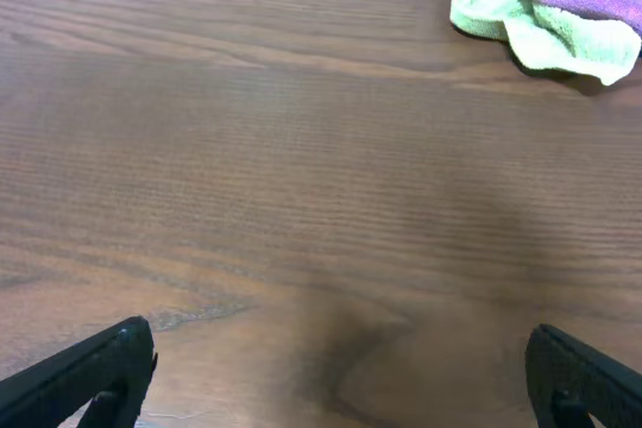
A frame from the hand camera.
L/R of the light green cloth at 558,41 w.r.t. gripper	Right
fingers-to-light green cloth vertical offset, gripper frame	0.07 m up
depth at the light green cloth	0.28 m
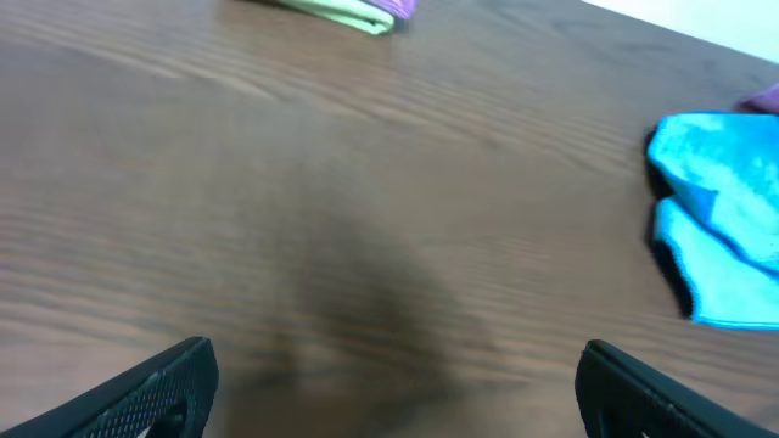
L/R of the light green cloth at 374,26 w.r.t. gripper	Left
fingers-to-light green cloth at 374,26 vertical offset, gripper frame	0.07 m up
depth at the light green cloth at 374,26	0.36 m
